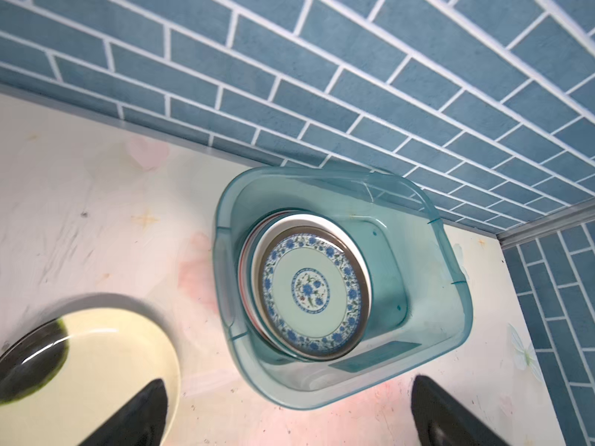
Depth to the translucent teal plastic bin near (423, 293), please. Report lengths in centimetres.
45.6
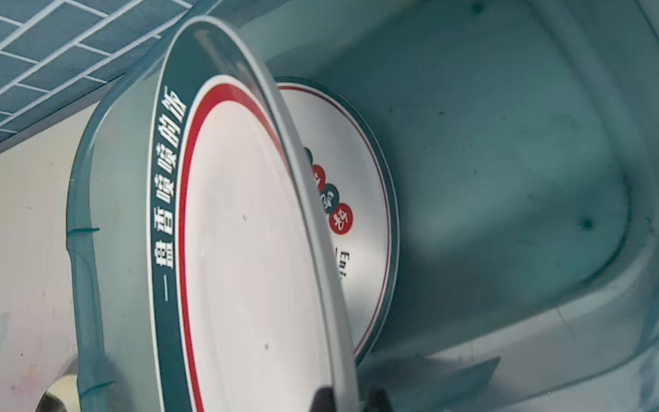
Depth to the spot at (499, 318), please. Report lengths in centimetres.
25.5
